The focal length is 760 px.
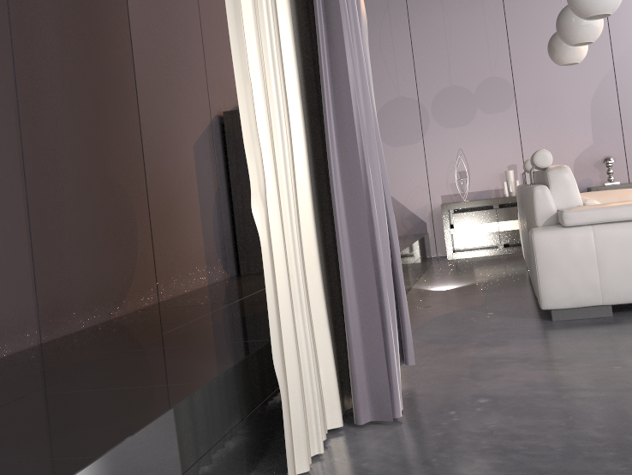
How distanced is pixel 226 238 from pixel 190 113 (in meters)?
0.86

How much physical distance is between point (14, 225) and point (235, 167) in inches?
88.1

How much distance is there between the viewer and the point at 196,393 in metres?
1.82

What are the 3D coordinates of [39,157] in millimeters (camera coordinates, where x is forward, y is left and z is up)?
(3015, 1089, 318)

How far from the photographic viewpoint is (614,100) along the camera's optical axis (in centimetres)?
747

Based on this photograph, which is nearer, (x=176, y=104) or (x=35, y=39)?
(x=35, y=39)

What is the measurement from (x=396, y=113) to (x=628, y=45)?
2.44m

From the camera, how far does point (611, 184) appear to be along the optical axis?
748 centimetres

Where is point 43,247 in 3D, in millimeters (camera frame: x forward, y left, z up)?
(2995, 1057, -35)

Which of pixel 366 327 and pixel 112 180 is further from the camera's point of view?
pixel 112 180

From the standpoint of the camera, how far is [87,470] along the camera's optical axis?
1361 mm

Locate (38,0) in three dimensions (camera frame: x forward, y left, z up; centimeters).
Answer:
(308, 114, 97)

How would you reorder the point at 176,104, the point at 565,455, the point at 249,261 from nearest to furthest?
1. the point at 565,455
2. the point at 176,104
3. the point at 249,261

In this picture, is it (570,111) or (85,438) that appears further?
(570,111)

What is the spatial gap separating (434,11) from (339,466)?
6.59 metres

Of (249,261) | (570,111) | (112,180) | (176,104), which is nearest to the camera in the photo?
(112,180)

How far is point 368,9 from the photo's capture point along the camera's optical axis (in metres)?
8.00

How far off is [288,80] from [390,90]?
584cm

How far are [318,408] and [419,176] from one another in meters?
6.04

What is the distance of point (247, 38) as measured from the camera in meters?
2.01

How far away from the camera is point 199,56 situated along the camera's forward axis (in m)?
4.75

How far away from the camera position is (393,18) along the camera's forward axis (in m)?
7.94

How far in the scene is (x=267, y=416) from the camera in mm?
2292
